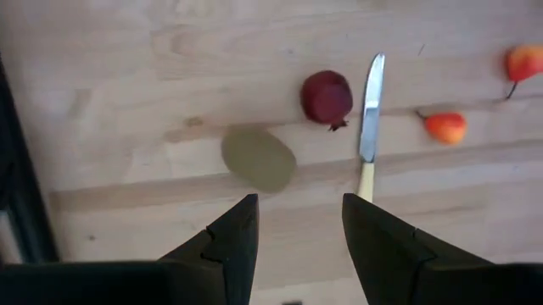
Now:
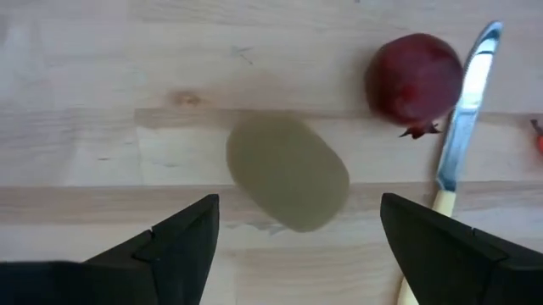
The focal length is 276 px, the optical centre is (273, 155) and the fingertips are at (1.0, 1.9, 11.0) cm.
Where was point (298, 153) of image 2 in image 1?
[264, 148]
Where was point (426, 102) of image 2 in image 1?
[331, 110]
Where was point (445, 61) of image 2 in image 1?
[337, 86]
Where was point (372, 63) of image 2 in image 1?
[303, 88]
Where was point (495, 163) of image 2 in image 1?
[398, 141]
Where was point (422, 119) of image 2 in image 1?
[332, 119]
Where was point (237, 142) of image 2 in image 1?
[227, 145]
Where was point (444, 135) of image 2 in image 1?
[360, 127]
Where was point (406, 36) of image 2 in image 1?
[319, 72]
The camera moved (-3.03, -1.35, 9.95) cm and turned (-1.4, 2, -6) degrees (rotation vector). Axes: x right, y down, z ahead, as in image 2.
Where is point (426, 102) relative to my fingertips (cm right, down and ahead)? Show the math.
In image 1: (331, 110)
Lens distortion: small
With the camera's turn undone = (331, 110) rotated by (1.4, -2, 6) degrees = (326, 109)
Parallax in x = 326 - 426 = -100 px
Pixels from centre = 326 - 273 = 53 px
Depth = (focal length * move right - pixels from centre * move ahead) / parallax = (276 * (-3.03) - 53 * 9.95) / (-100) = (-836.28 - 527.35) / (-100) = -1363.63 / (-100) = 13.6 cm
Right of the camera = (x - centre x) * depth / focal length = (426 - 273) * 13.6 / 276 = 7.5 cm
Down from the camera = (y - centre y) * depth / focal length = (102 - 155) * 13.6 / 276 = -2.6 cm
Offset = (right, down, depth) - fingertips = (7.5, -2.6, 13.6) - (1.0, 1.9, 11.0) = (6.5, -4.5, 2.6) cm
Is that point where the fingertips would close? no
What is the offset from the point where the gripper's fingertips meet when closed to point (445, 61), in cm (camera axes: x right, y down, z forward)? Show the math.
In image 1: (337, 86)
Lens distortion: small
With the camera's turn undone = (337, 86) rotated by (1.4, -2, 6) degrees = (334, 86)
Parallax in x = 334 - 445 = -111 px
Pixels from centre = 334 - 273 = 61 px
Depth = (focal length * move right - pixels from centre * move ahead) / parallax = (276 * (-3.03) - 61 * 9.95) / (-111) = (-836.28 - 606.95) / (-111) = -1443.23 / (-111) = 13.0 cm
Right of the camera = (x - centre x) * depth / focal length = (445 - 273) * 13.0 / 276 = 8.1 cm
Down from the camera = (y - centre y) * depth / focal length = (61 - 155) * 13.0 / 276 = -4.4 cm
Offset = (right, down, depth) - fingertips = (8.1, -4.4, 13.0) - (1.0, 1.9, 11.0) = (7.1, -6.3, 2.0) cm
Is that point where the fingertips would close? no
